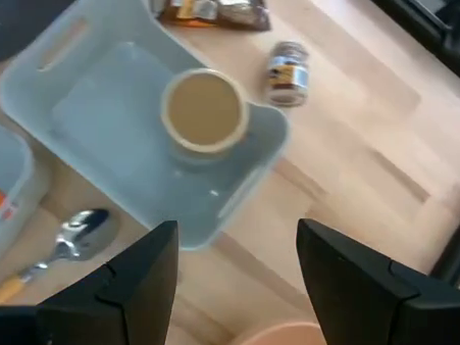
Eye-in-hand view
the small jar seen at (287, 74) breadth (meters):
0.040
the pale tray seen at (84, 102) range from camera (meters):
0.320
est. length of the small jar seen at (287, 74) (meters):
0.063
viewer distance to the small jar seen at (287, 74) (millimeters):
316
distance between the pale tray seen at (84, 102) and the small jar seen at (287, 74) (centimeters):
19.7
